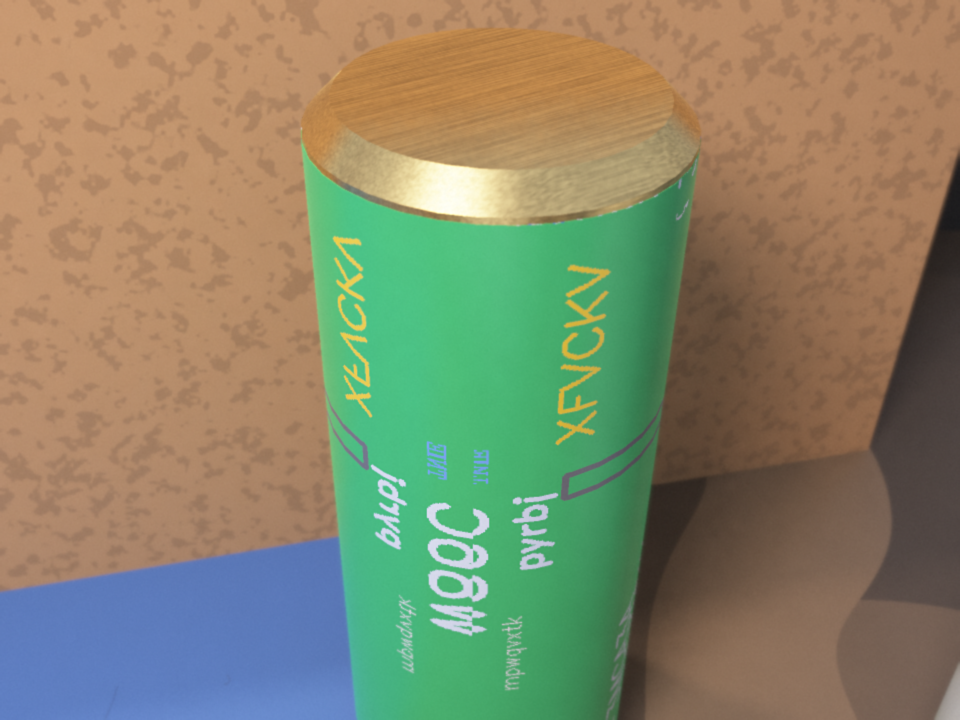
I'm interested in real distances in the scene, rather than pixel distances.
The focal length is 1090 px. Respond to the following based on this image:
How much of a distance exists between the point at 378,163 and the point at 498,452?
0.042 metres

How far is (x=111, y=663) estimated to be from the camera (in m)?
0.232

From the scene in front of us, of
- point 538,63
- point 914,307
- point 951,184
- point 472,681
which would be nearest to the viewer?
point 538,63

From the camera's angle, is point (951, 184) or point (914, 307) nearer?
point (914, 307)

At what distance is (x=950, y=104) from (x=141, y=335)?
6.80 inches

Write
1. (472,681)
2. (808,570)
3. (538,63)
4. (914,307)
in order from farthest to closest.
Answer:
(914,307), (808,570), (472,681), (538,63)

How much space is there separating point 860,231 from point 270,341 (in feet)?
0.432

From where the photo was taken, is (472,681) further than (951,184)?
No

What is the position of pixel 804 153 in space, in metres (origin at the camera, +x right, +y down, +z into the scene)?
(0.068, -0.043, 0.228)

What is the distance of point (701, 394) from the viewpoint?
26.2cm

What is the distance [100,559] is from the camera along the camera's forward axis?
0.249 m

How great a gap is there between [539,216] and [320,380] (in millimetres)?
117

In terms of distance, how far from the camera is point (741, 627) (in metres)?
0.242

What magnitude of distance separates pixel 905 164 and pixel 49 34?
0.564ft

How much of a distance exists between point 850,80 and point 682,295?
56 mm

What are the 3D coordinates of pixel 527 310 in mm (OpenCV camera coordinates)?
(6, -6, 133)

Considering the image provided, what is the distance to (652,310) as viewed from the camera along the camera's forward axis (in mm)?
144

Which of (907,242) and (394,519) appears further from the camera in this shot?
(907,242)

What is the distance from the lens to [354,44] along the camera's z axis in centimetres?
19.1

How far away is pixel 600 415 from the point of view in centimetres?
14.8

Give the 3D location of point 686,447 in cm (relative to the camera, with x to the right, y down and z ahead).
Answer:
(5.1, 2.2, 27.2)

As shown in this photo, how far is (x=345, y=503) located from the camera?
172 millimetres

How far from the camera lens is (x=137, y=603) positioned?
24.5cm
